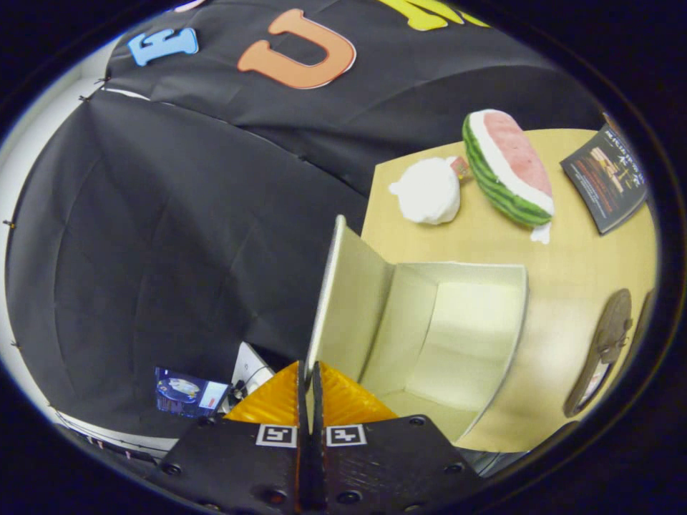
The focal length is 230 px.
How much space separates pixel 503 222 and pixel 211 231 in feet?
2.91

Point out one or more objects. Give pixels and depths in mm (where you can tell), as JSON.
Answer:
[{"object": "watermelon-slice plush", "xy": [507, 168]}, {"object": "cream storage box", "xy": [461, 322], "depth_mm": 371}, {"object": "blue card", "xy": [186, 393], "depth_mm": 570}, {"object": "dark booklet", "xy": [605, 179]}, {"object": "wooden table", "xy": [575, 250]}, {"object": "dark brown shoe", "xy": [605, 350]}]

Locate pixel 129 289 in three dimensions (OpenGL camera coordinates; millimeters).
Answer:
(-819, -139, -589)

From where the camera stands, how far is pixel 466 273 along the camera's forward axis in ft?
1.04

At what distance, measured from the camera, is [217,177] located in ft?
2.27

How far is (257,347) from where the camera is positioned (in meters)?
0.99

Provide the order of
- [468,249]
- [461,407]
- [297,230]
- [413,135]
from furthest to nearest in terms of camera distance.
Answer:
[297,230] > [413,135] > [468,249] > [461,407]

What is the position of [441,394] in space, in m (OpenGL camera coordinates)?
(0.192, -0.285, -0.322)

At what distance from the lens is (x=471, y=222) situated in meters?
0.44

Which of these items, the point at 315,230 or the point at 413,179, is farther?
the point at 315,230

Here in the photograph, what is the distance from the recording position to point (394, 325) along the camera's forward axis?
315 millimetres

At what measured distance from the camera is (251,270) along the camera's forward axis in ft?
2.87

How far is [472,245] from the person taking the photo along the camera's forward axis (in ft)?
1.39

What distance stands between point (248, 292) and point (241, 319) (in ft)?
0.50

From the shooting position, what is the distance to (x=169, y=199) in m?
0.61

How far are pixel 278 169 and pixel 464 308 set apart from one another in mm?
814

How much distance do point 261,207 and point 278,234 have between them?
0.14 metres

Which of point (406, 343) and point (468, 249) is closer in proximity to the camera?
point (406, 343)
